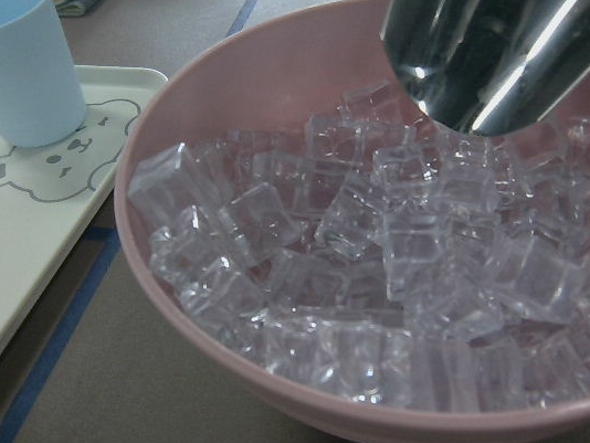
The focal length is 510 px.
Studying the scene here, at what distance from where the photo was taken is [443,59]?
17.2 centimetres

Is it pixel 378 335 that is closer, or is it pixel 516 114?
pixel 378 335

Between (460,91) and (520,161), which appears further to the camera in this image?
(520,161)

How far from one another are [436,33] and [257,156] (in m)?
0.09

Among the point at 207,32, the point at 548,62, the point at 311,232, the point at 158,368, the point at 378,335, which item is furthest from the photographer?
the point at 207,32

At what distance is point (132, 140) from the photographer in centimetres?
17.8

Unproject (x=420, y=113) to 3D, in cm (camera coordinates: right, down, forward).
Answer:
(6.0, -5.2, 24.4)

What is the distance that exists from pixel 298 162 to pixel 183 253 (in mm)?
82

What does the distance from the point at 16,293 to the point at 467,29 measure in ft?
0.79

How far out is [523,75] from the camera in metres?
0.17

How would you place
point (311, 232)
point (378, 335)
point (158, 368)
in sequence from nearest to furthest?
1. point (378, 335)
2. point (311, 232)
3. point (158, 368)

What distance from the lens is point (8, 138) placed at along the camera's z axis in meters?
0.34

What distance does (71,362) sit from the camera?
23.4 centimetres

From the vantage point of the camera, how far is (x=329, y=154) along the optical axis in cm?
22.4

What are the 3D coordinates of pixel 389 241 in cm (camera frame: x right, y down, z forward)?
(3.2, 0.7, 17.5)

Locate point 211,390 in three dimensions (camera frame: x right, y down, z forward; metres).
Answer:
(-0.035, 0.071, 0.217)

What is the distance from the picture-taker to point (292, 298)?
18.4 centimetres

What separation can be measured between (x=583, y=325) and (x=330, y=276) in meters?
0.08

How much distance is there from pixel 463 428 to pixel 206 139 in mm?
155

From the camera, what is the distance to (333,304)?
0.18m

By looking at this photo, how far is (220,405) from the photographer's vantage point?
21.1 centimetres

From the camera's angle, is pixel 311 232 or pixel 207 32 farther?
pixel 207 32

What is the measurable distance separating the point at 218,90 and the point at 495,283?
0.14m
